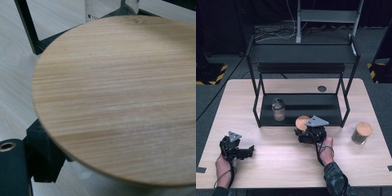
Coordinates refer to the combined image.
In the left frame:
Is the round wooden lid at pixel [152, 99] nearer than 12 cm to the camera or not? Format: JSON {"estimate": true}
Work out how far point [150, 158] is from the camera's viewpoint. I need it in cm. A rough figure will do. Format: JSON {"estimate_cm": 5}
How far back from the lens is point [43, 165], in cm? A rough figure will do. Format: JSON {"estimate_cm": 8}
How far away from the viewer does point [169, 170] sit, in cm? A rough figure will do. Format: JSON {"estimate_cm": 5}
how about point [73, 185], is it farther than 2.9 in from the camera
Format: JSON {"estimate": true}
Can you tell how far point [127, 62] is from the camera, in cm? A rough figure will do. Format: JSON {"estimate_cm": 7}
